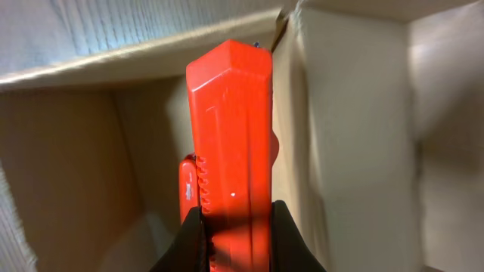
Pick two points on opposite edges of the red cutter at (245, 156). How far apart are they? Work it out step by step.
True size ≈ 2.6 cm
Opposite edges: (195, 153), (274, 159)
Size in the image = sqrt((274 - 195)^2 + (159 - 153)^2) = 79 px
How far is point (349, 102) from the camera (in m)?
0.19
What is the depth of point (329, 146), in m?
0.20
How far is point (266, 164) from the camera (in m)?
0.08
